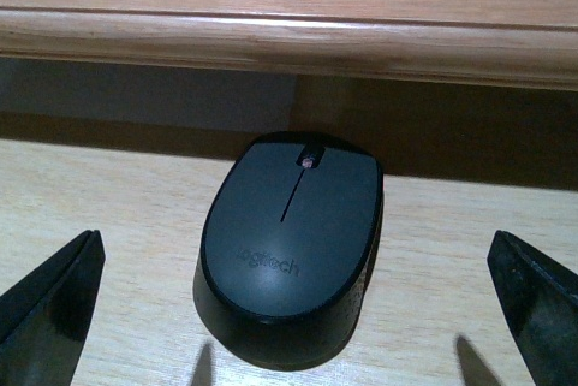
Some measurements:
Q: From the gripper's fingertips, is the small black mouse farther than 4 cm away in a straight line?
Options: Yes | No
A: Yes
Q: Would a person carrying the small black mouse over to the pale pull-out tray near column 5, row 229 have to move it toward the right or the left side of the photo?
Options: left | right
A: left
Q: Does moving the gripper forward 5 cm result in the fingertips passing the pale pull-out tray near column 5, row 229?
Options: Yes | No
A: No
